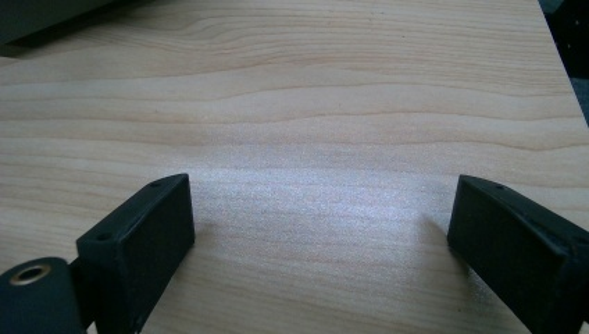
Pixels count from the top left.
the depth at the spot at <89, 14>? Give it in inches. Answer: Maybe 7.8 inches.
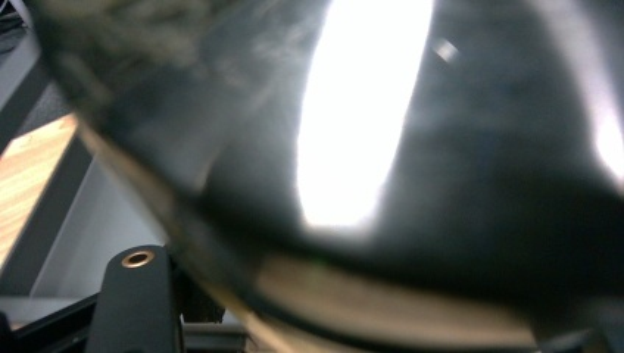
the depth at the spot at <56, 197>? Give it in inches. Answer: Maybe 10.5 inches.
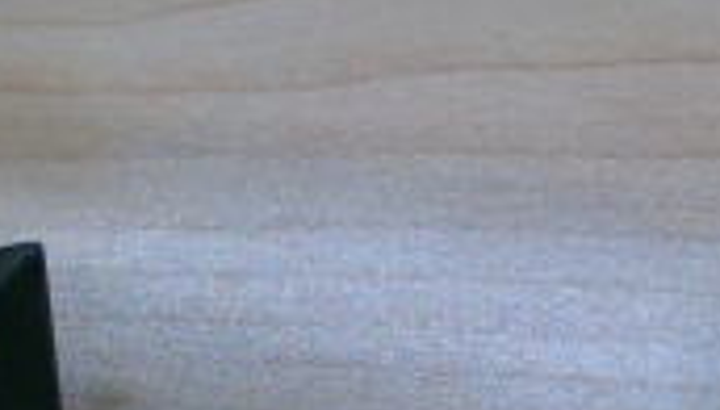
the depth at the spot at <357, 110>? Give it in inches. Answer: Maybe 5.9 inches.
